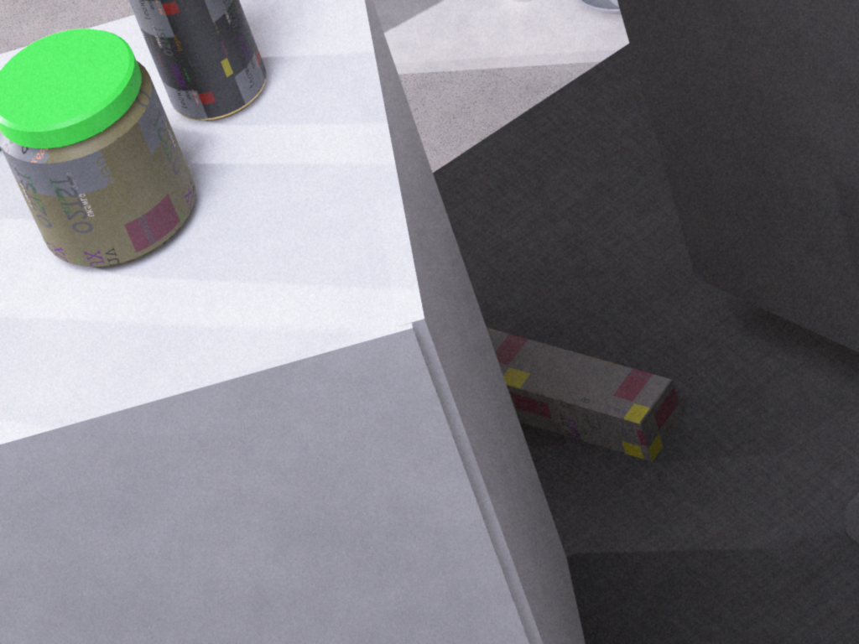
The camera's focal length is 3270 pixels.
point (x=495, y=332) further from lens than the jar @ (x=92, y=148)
yes
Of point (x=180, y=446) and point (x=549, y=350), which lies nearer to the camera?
Point (x=180, y=446) is the nearer one.
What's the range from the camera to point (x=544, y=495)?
I'd say 209 centimetres.
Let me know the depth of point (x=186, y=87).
The camera is 169 centimetres from point (x=186, y=87).
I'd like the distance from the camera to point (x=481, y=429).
I'd say 172 centimetres.
